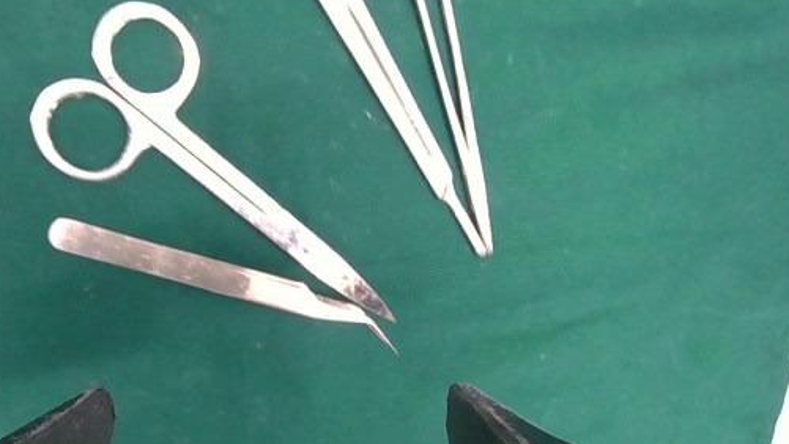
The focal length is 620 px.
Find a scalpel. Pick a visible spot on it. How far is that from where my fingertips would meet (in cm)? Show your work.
Where the fingertips would meet: pixel (280, 394), depth ≈ 14.8 cm
Scalpel: pixel (202, 274), depth ≈ 19.6 cm
Forward = object depth - fingertip depth = 19.6 - 14.8 = 4.8 cm
Right of the fingertips ≈ -2.8 cm
Down from the fingertips ≈ -3.0 cm
Distance = sqrt(forward^2 + right^2 + down^2) = sqrt(4.8^2 + (-2.8)^2 + (-3.0)^2) = 6.3 cm
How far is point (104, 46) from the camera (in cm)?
16.9
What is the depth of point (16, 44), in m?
0.16
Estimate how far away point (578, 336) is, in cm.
26.3
